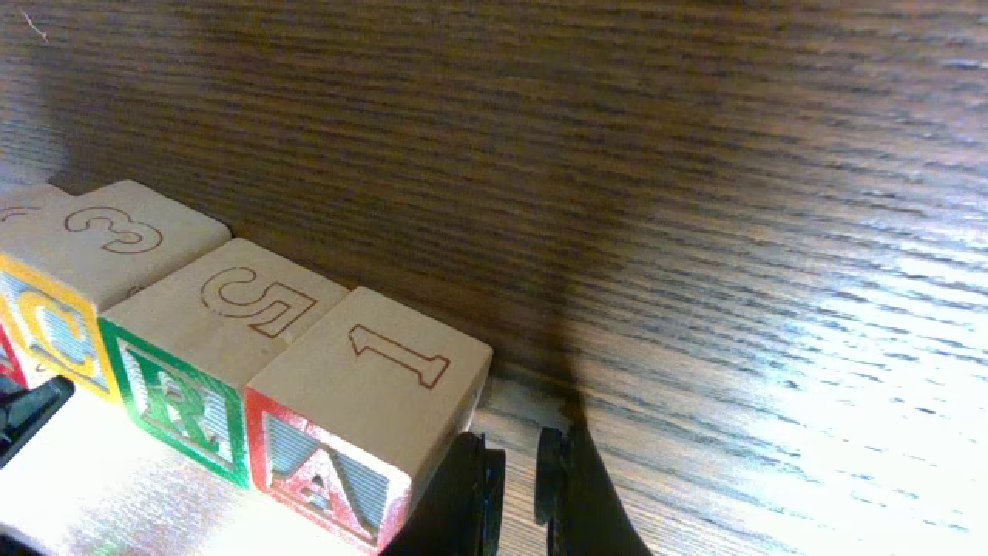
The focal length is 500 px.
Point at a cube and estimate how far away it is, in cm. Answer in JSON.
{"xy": [362, 402], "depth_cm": 7.7}
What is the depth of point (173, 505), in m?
0.20
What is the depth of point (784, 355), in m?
0.07
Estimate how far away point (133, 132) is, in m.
0.10
